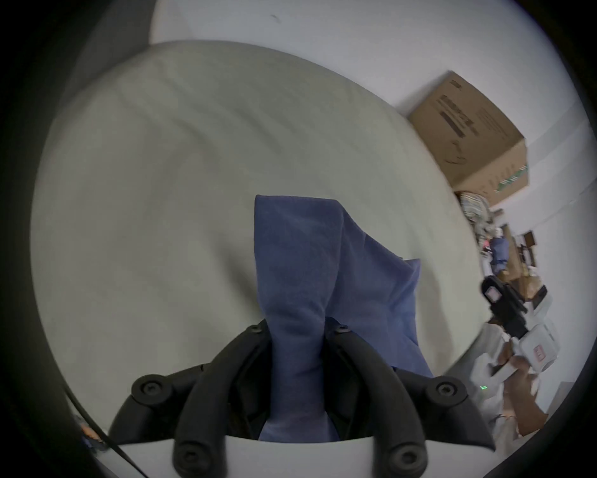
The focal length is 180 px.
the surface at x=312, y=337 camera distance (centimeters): 8.7
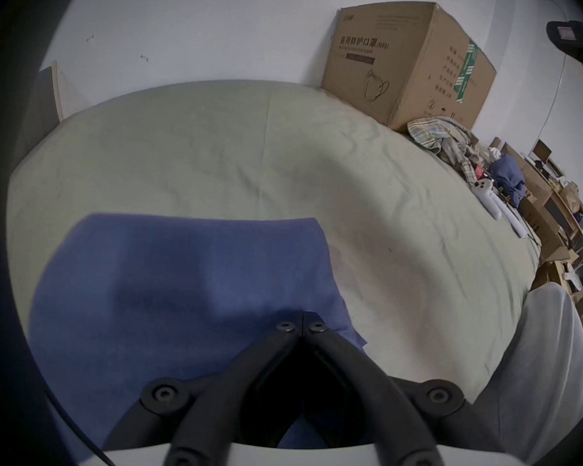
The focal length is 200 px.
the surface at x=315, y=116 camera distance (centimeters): 43.0
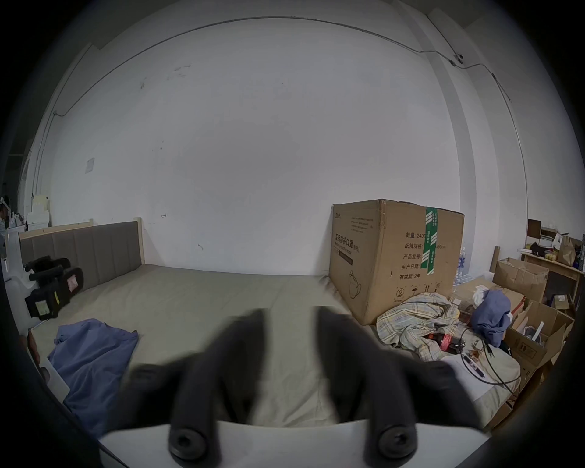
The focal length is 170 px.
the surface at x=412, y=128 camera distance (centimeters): 107.6
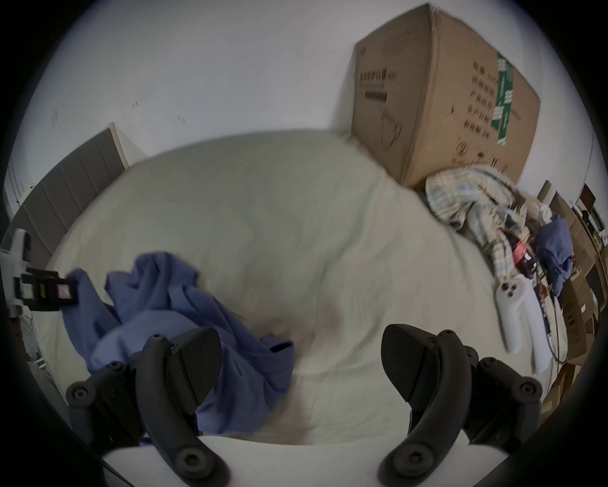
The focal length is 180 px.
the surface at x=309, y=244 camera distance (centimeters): 25.7
